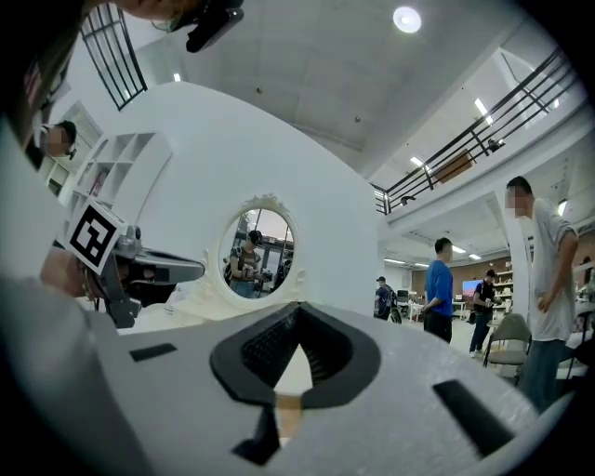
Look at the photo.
Operator: If I'm looking through this camera, how far away is point column 305, row 165? Tell me briefly.
Robot: I'd say 1082 millimetres.
Operator: Checking: how far is point column 261, row 249 from my camera right now? Tell me briefly.
Robot: Somewhere near 865 millimetres.
Operator: please estimate depth for point column 351, row 319
Tell me briefly.
Robot: It's roughly 77 millimetres from the lens.
